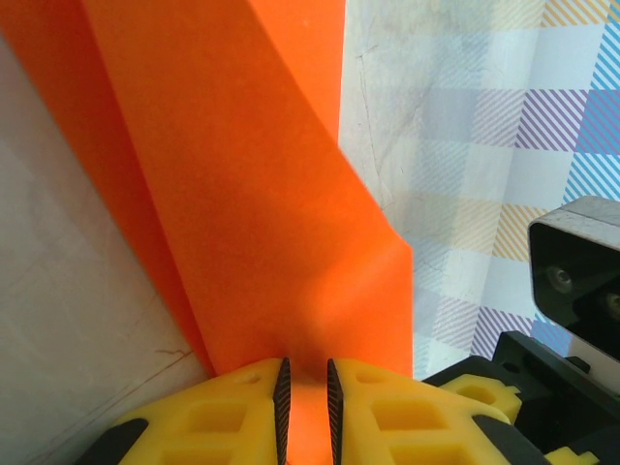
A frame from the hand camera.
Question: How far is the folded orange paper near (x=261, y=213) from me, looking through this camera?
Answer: about 7 cm

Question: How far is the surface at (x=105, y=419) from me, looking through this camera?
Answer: about 6 cm

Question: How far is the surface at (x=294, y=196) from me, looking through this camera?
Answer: about 8 cm

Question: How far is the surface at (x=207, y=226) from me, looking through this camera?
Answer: about 7 cm

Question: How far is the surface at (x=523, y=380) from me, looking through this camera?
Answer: about 14 cm

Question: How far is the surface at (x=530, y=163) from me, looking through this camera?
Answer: about 57 cm

